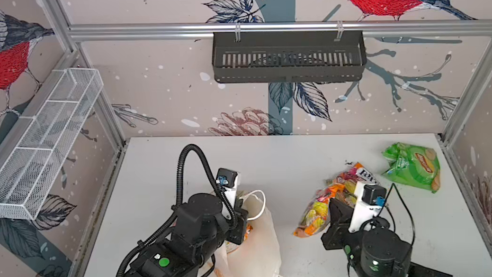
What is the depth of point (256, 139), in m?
1.249
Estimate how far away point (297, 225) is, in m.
0.745
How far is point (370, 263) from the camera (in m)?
0.513
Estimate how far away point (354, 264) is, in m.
0.590
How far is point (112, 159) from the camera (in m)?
1.239
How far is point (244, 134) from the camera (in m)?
1.252
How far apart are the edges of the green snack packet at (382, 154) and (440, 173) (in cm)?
18.1
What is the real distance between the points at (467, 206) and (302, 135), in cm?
57.3
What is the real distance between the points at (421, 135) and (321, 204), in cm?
73.2
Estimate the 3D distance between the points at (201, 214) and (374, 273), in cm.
28.1
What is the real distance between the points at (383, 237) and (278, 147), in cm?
76.3
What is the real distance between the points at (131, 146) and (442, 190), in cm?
105.7
